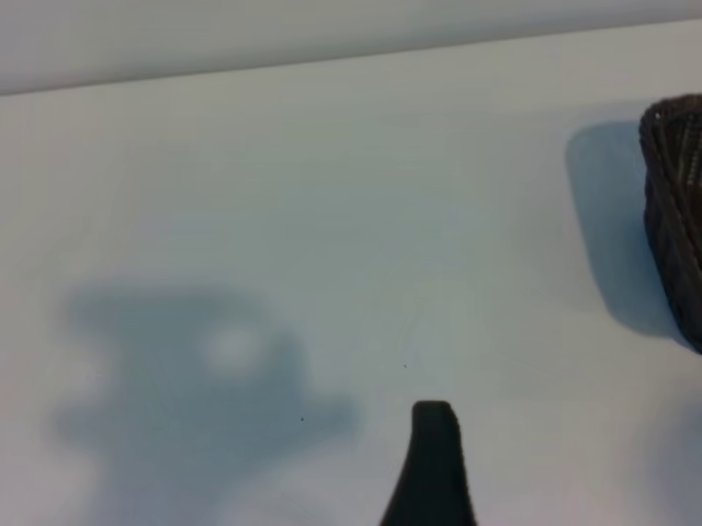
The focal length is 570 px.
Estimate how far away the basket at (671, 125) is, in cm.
46.3
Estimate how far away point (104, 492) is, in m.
0.410
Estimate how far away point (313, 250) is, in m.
0.490
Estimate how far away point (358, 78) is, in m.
0.571
